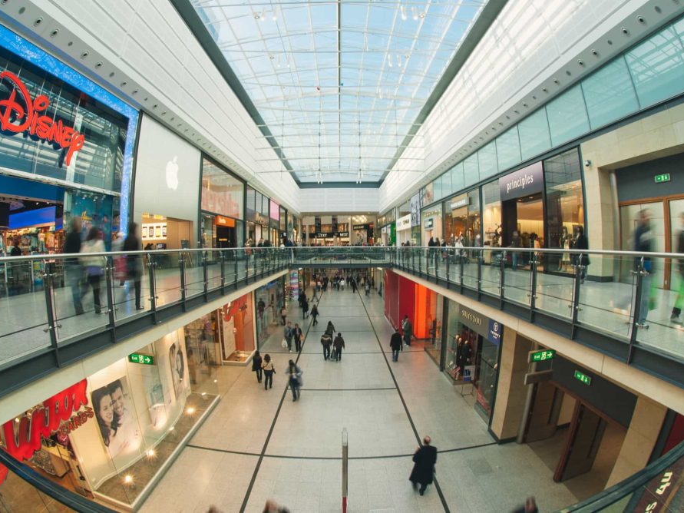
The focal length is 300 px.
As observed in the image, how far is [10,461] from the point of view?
155 cm

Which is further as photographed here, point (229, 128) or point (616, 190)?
point (229, 128)

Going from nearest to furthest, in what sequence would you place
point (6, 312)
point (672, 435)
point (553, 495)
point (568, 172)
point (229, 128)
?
point (6, 312) < point (672, 435) < point (553, 495) < point (568, 172) < point (229, 128)

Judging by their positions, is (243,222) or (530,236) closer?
(530,236)

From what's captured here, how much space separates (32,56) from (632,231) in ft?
50.0

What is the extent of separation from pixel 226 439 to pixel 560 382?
8.24 m

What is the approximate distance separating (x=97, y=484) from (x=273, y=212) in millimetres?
22942

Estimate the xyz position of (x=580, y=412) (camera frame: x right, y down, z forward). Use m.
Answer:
(5.16, 3.37, 6.47)

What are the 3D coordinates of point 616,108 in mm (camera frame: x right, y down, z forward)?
(7009, -3773, 7643)

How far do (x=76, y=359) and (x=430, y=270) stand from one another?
9059 mm

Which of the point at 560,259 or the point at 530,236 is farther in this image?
the point at 530,236

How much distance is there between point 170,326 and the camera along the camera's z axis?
5.66 m

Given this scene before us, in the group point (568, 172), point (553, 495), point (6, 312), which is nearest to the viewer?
point (6, 312)

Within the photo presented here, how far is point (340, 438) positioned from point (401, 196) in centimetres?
2250

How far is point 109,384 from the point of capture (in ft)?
20.2

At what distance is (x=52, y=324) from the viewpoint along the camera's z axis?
3365mm

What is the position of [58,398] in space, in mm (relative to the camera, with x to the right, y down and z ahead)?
(-4257, 2138, 4455)

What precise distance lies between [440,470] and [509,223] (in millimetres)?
9803

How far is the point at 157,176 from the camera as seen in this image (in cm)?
1120

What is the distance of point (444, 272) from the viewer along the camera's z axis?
8785 mm

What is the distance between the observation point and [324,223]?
44263mm

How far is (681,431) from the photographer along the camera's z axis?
422 cm

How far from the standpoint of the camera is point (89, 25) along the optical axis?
731 centimetres
